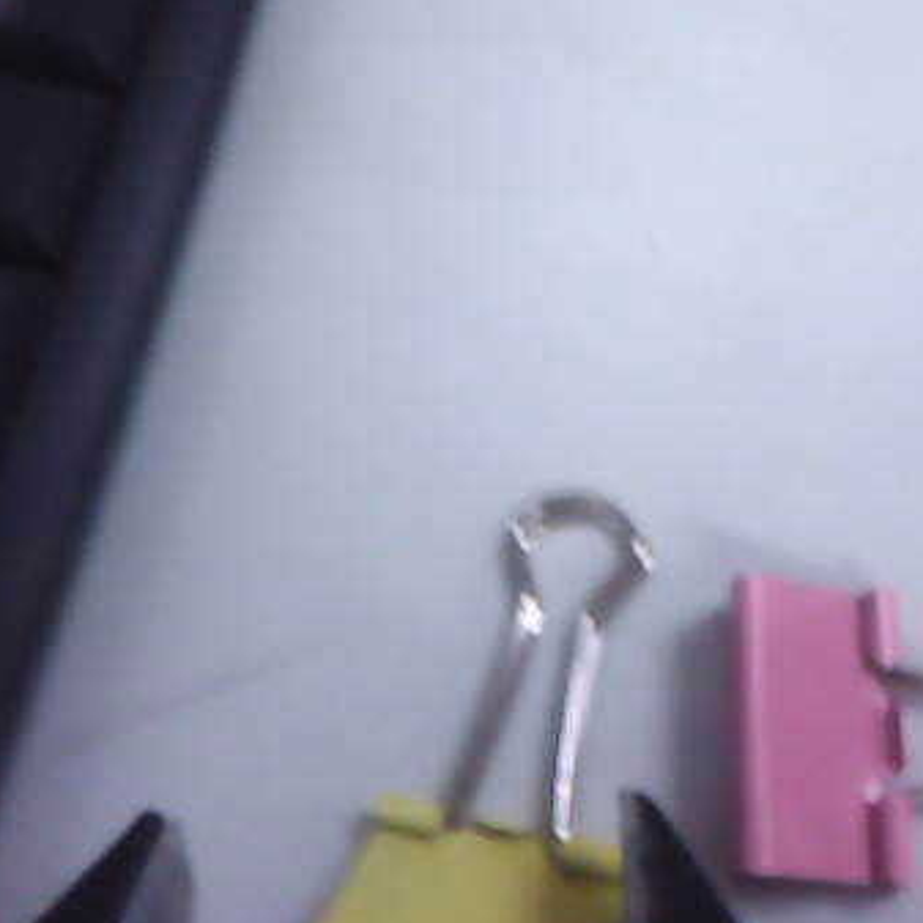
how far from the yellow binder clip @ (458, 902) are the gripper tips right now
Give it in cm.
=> 1.7
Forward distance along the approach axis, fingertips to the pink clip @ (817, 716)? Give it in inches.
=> 0.6
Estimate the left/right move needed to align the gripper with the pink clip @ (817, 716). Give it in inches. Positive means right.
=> 1.4
